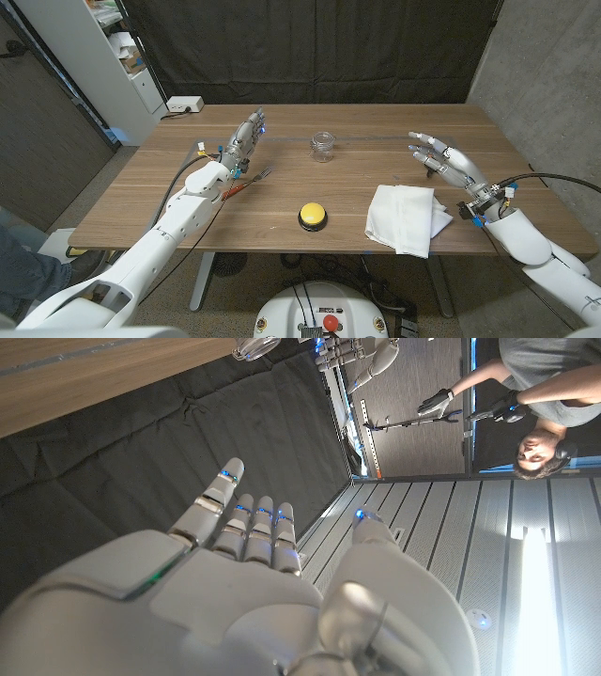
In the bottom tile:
Measured from the camera, the spot at x=508, y=641 is 1.17 meters away.
Subtracting the depth of the spot at x=244, y=361 from that of the spot at x=459, y=514 gives 1.05 meters.
From the viewpoint of this photo, the spot at x=491, y=560 is 1.51 meters away.
The spot at x=437, y=498 appears at a camera distance of 2.13 meters.
Between the spot at x=81, y=381 and the spot at x=452, y=478, the one closer to the camera is the spot at x=81, y=381.
